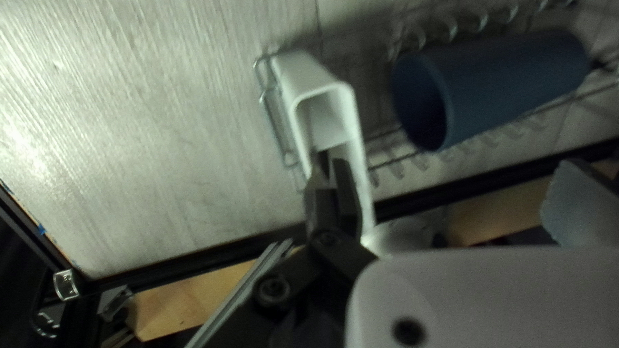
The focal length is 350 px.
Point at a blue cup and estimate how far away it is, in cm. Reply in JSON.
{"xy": [467, 85], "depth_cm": 26.4}
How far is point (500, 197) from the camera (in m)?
0.498
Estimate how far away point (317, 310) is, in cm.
10.9
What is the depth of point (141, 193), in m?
0.355
